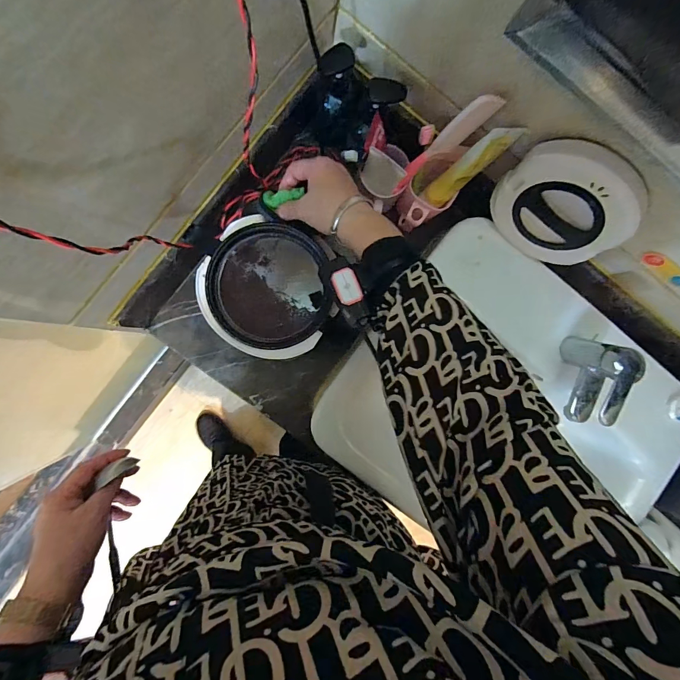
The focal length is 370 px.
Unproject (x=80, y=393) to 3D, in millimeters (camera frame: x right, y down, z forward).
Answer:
(-974, 202, 1404)

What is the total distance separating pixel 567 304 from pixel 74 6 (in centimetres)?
63.4

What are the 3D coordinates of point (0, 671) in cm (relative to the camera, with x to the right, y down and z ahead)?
(-26.3, 25.7, 28.9)

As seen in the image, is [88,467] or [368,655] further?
[88,467]

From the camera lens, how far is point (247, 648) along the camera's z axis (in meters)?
0.182

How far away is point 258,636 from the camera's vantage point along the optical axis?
186 mm

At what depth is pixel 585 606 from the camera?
0.164 meters

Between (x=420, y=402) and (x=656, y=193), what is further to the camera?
(x=656, y=193)

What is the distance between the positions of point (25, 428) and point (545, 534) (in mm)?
1730

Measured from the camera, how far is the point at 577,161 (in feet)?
1.415

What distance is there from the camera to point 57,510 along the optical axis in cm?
36.4

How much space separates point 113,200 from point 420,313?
1.047 feet

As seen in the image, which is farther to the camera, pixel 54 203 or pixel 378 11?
pixel 378 11

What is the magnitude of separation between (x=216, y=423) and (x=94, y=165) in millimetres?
1029

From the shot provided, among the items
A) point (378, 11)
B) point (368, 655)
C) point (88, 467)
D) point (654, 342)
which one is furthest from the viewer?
point (654, 342)

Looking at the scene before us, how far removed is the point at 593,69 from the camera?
349 millimetres

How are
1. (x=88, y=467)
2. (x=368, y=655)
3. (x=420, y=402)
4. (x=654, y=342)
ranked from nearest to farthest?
(x=368, y=655)
(x=420, y=402)
(x=88, y=467)
(x=654, y=342)

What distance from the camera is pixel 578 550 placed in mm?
185

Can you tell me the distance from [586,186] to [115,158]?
502 mm

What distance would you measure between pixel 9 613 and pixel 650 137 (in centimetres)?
72.1

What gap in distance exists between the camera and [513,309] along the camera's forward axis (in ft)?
1.888

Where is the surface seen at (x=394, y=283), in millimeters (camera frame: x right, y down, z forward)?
(51, -53, 348)

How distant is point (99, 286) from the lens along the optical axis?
438 millimetres
